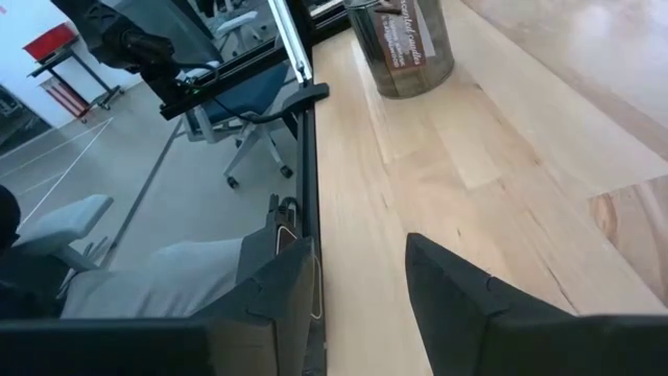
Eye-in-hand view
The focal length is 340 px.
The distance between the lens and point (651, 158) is 177 millimetres.
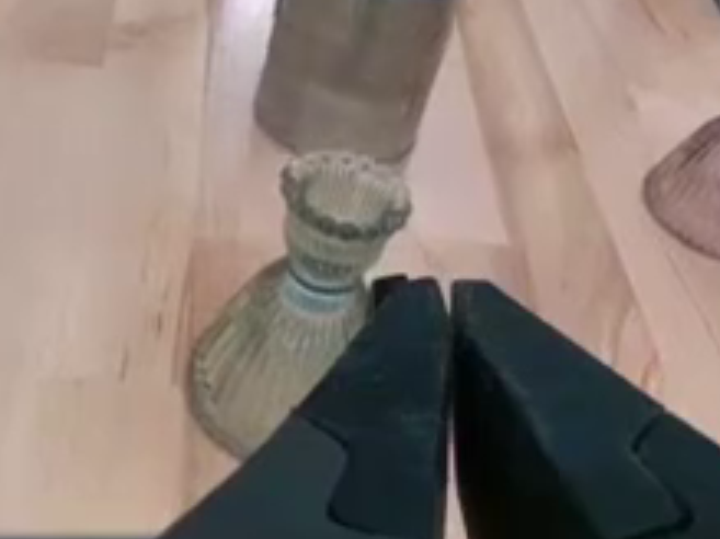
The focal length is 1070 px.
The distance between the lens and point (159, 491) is 329 millimetres.
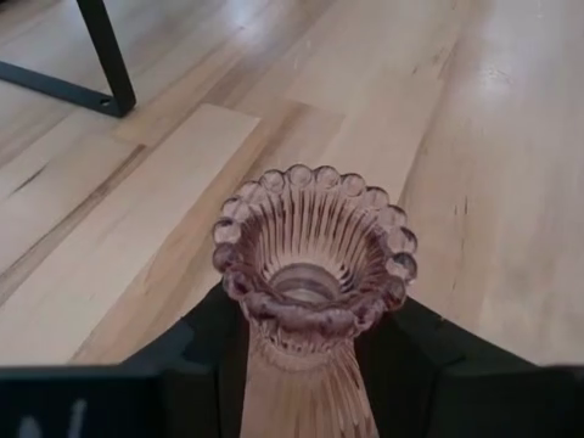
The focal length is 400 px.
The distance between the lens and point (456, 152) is 232 millimetres.
